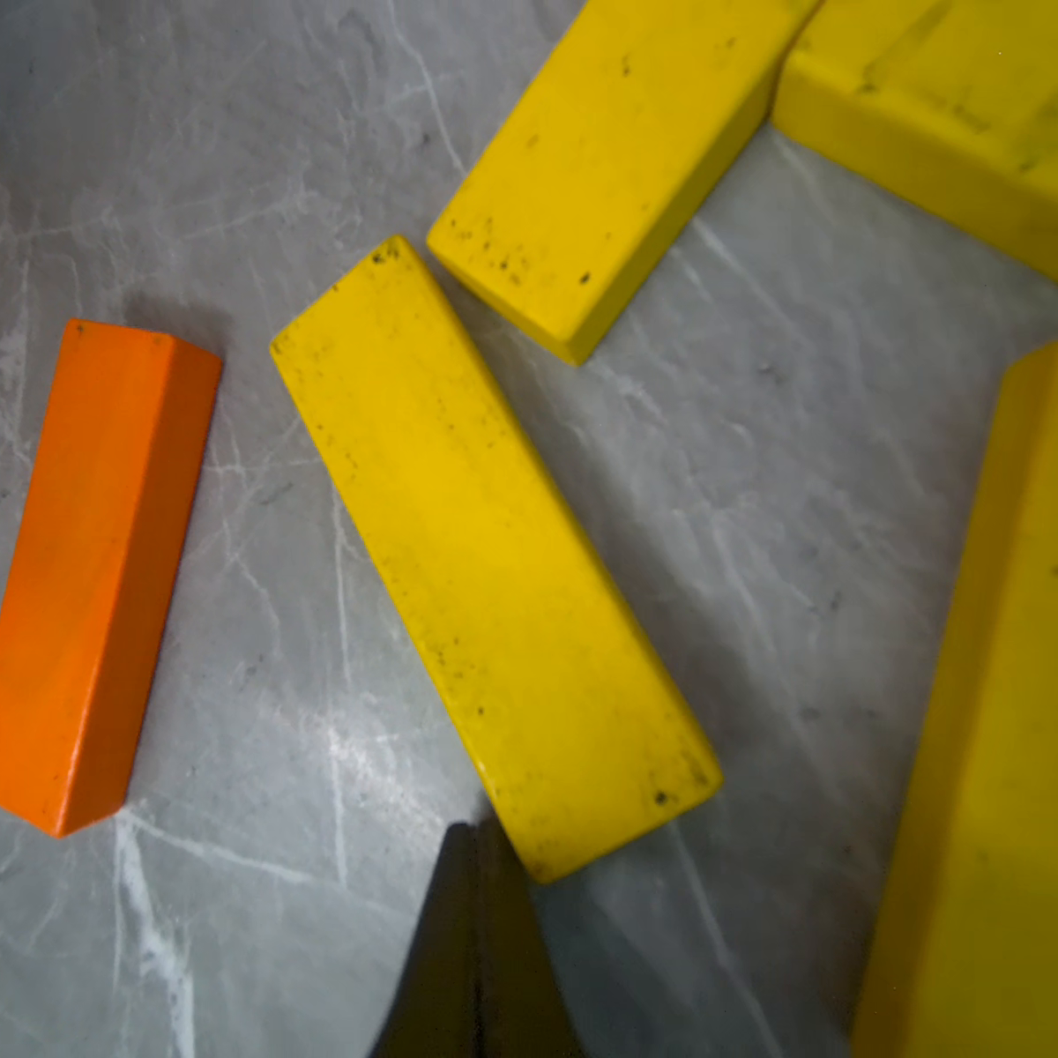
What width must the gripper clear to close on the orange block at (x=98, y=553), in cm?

Maybe 3.1 cm.

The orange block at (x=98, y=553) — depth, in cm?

Somewhere near 11.3 cm.

